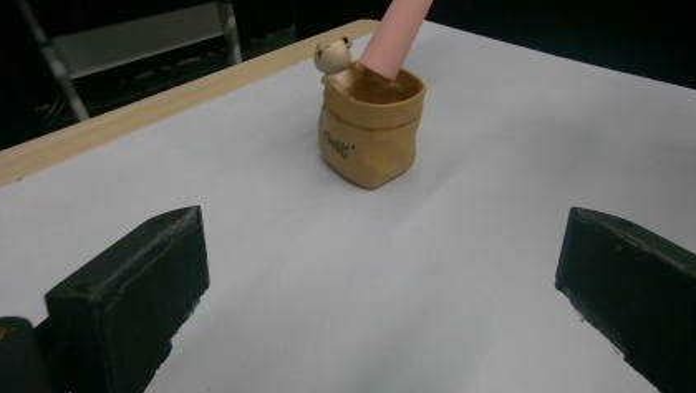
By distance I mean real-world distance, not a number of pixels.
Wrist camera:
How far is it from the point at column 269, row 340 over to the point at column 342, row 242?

83 millimeters.

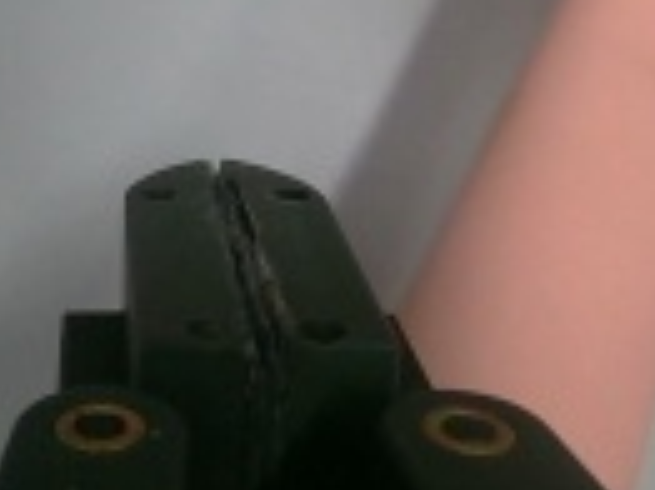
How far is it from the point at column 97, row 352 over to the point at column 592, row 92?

56 millimeters.

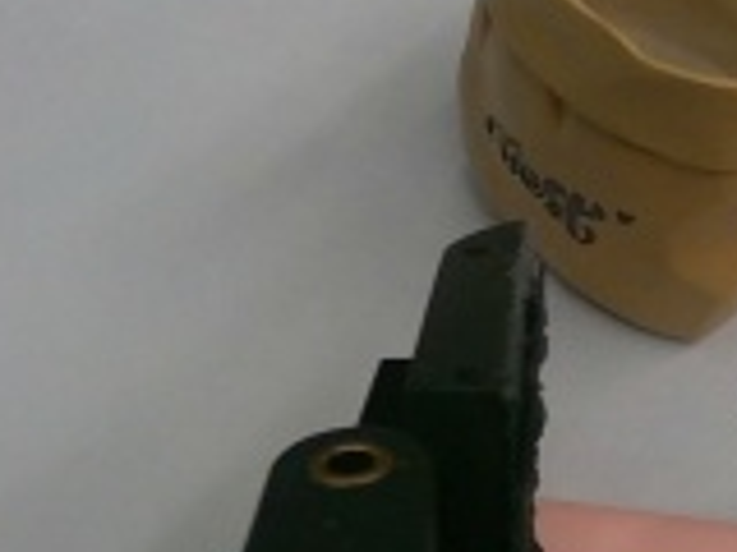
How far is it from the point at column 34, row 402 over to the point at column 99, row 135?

69 millimeters.

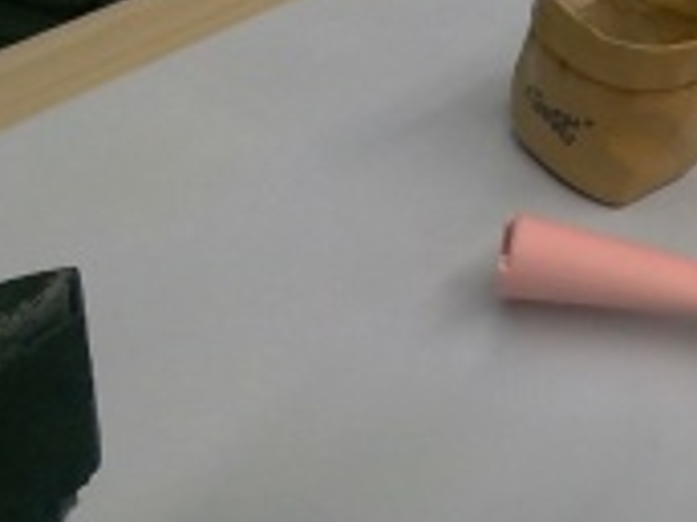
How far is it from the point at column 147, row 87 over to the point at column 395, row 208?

145 millimeters.

